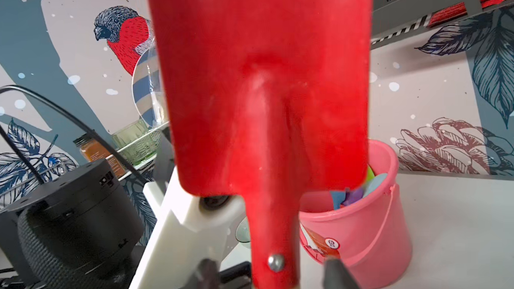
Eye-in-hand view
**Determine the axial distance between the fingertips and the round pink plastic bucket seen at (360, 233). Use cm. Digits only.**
20.9

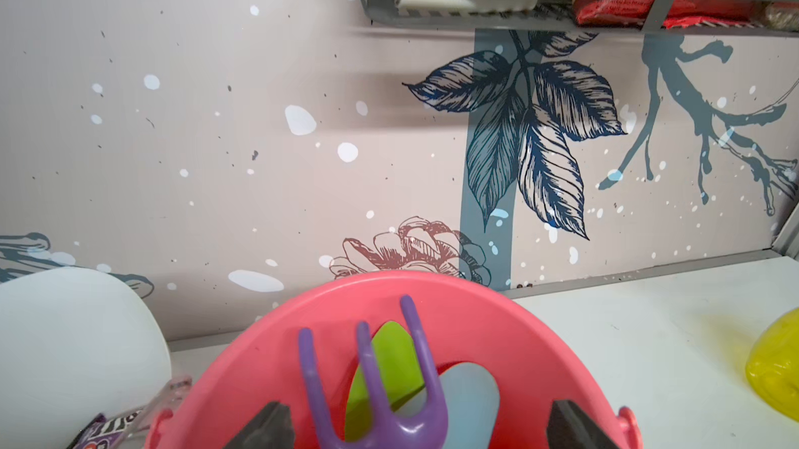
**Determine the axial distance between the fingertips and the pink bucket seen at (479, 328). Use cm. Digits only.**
11.6

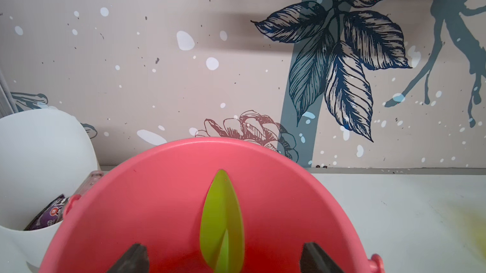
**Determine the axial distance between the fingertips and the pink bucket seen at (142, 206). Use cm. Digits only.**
9.9

